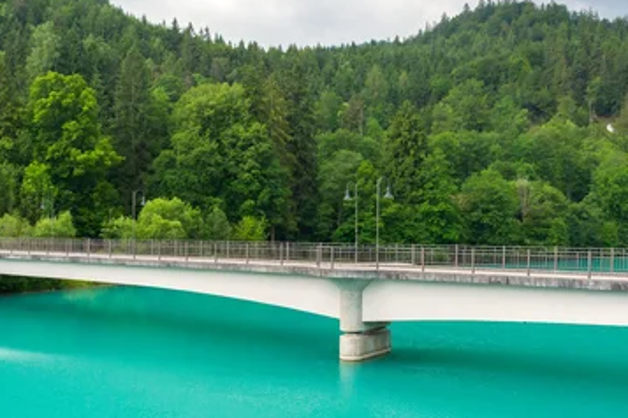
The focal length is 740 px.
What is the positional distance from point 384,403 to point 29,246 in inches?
1148

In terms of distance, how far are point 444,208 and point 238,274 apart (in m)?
37.0

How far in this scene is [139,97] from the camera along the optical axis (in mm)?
68496

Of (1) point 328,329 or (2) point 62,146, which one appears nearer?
(1) point 328,329

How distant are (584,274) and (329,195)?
4704 centimetres

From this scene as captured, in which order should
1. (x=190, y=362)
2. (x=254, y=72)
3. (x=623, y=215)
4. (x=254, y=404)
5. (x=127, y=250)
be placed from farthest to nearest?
(x=623, y=215), (x=254, y=72), (x=127, y=250), (x=190, y=362), (x=254, y=404)

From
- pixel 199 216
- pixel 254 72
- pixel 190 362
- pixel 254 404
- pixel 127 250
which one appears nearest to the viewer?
pixel 254 404

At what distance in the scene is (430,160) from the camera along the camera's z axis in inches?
2730

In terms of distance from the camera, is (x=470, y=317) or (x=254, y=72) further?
(x=254, y=72)

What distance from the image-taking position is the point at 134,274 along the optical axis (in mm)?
37516

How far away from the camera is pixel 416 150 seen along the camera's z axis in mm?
68096

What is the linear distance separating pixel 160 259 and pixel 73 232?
68.2 ft

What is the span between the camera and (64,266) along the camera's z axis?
135 feet

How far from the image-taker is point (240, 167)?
205 feet

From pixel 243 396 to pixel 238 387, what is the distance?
1.30 m

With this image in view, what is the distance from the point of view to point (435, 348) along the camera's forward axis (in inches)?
1320

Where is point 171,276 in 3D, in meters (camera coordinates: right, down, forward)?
(-7.07, 3.35, 35.99)

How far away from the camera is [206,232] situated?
188 ft

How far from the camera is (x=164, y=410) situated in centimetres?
2331

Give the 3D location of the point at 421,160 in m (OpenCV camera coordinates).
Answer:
(9.72, -4.37, 68.58)

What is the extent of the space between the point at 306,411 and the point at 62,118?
1823 inches

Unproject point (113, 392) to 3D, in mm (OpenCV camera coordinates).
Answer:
(-7183, 6578, 25626)

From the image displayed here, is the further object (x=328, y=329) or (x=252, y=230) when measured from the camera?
(x=252, y=230)
